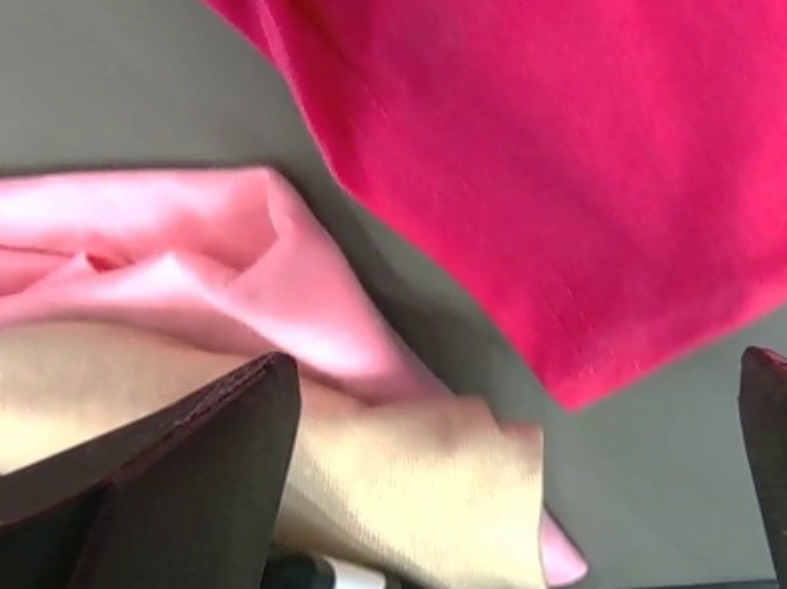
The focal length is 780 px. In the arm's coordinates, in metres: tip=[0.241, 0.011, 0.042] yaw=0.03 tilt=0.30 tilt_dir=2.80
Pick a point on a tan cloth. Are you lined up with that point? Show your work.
Tan cloth: at (422, 488)
Where the gripper would land: (547, 281)
Gap right in the image ≈ -0.019 m
Gap up in the image ≈ -0.038 m
Image right, in the arm's axes = (cos(yaw), sin(yaw)) = (cos(0.03), sin(0.03)) = (1.000, 0.030)
Image up, in the arm's axes = (-sin(yaw), cos(yaw)) = (-0.030, 1.000)
Move = gap right × image right + gap up × image up = -0.019 × (1.000, 0.030) + (-0.038) × (-0.030, 1.000) = (-0.018, -0.039) m
Target = tip + move = (0.241, 0.011) + (-0.018, -0.039) = (0.223, -0.028) m
Length of the move = √((-0.018)² + (-0.039)²) = 0.043 m
Lined up (within 0.02 m)? 0.043 ≥ 0.02, so no
